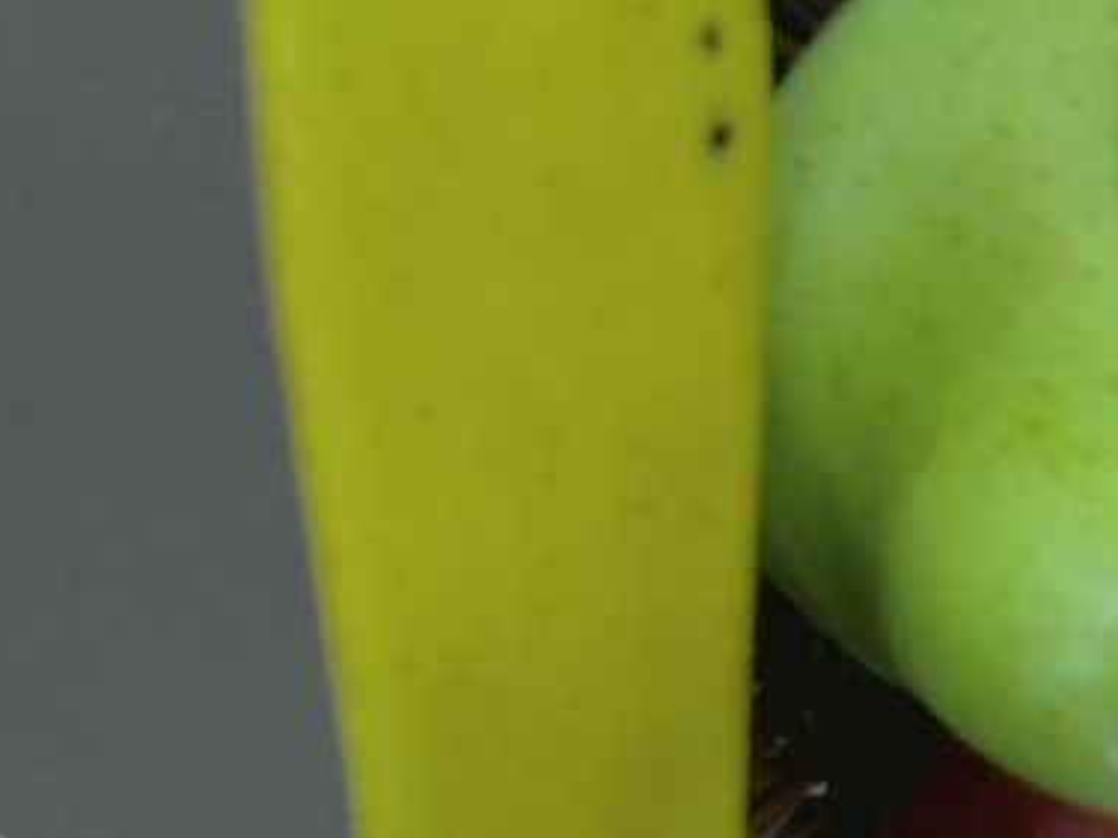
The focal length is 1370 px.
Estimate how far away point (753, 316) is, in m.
0.10
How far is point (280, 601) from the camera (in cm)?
19.9
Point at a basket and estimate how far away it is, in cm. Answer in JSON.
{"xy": [837, 735], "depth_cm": 18.7}
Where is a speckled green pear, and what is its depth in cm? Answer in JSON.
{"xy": [1101, 468], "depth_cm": 9.4}
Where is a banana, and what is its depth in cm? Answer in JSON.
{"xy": [506, 102], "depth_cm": 9.1}
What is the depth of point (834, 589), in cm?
12.5
